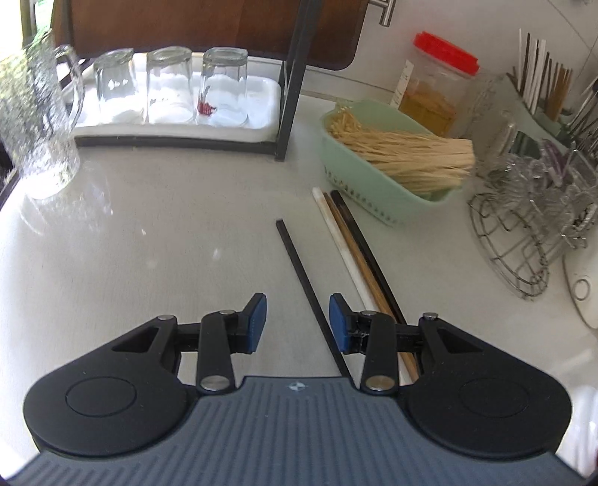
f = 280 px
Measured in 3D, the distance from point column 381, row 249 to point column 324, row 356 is 113mm.
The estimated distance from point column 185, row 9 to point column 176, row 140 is 157mm.
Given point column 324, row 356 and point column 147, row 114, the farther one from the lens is point column 147, row 114.
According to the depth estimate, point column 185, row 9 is 213mm from the camera.
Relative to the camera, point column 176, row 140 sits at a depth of 261mm.
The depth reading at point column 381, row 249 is 248mm.
